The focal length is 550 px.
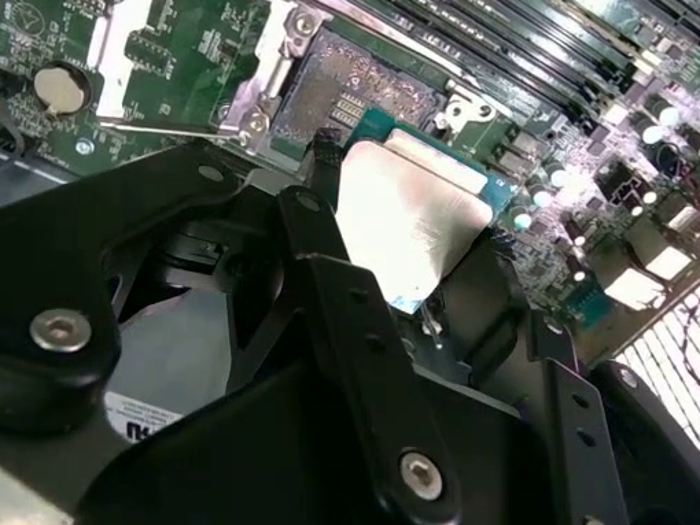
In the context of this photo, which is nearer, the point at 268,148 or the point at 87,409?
the point at 87,409

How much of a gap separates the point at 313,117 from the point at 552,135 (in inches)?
4.09

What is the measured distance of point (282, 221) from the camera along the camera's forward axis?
0.329 ft

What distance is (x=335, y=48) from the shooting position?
8.34 inches

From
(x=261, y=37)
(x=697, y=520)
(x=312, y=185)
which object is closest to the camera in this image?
(x=697, y=520)

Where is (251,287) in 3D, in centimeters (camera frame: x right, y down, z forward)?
(-1.9, 0.5, 10.9)

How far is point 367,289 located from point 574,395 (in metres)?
0.04

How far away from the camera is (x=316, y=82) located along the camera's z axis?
0.725 ft

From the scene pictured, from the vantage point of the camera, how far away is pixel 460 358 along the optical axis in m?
0.14

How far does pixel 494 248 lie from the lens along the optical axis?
0.14m

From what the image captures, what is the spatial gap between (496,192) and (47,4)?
190 millimetres

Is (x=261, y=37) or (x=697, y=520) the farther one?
(x=261, y=37)

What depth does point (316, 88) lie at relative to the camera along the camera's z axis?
222 mm

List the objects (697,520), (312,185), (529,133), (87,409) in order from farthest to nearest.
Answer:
(529,133)
(312,185)
(697,520)
(87,409)

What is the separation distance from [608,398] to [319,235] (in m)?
0.07

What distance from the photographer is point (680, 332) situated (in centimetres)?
23.6

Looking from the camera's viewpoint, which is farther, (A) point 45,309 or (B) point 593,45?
(B) point 593,45

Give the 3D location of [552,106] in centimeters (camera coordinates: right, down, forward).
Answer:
(8.5, -6.6, 22.4)

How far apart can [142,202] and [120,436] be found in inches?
1.51

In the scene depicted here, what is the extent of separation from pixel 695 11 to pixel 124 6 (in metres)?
0.20

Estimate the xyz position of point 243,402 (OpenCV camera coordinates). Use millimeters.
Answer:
(-13, 18, 70)

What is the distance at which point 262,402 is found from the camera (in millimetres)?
71

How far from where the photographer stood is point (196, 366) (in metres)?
0.21
